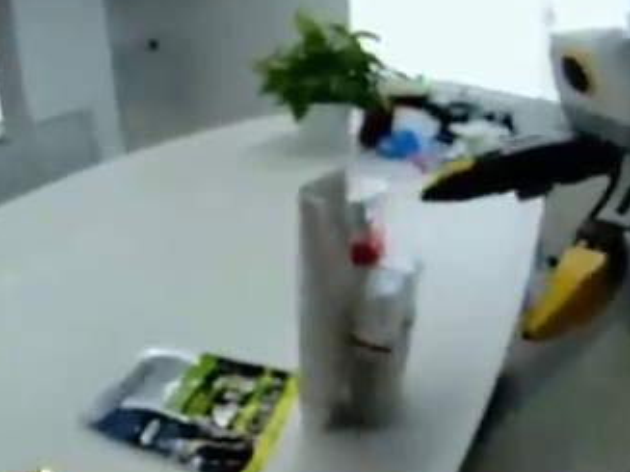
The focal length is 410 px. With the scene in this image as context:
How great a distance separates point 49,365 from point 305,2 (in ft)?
8.336

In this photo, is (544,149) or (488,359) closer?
(544,149)

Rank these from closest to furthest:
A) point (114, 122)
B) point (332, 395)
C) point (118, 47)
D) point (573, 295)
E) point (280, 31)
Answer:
1. point (573, 295)
2. point (332, 395)
3. point (280, 31)
4. point (114, 122)
5. point (118, 47)

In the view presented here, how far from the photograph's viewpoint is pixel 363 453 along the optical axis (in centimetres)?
26.1

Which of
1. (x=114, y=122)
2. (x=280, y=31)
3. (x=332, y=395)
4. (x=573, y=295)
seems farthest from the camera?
(x=114, y=122)

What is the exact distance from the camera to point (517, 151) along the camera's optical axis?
241 millimetres

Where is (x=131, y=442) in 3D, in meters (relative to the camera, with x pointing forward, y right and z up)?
(0.256, -0.136, -0.152)

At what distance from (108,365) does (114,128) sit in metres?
2.812

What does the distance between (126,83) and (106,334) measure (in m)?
3.294

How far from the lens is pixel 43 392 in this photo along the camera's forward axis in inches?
11.65

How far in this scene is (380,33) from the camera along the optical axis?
2191 mm

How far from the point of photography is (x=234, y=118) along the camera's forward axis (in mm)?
2845

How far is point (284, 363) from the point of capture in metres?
0.347

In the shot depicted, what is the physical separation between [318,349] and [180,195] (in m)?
0.611

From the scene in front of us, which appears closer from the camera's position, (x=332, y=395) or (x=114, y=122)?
(x=332, y=395)

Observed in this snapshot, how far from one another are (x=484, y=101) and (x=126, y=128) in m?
2.877

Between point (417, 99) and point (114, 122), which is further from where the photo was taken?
point (114, 122)

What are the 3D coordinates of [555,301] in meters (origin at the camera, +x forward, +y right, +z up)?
(0.153, 0.104, -0.021)

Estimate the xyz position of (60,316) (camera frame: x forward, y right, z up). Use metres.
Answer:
(0.406, -0.296, -0.084)

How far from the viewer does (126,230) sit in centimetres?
63.2

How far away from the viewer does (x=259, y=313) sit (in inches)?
16.35

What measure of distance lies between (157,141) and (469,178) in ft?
10.976

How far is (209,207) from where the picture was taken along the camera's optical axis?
0.705 metres
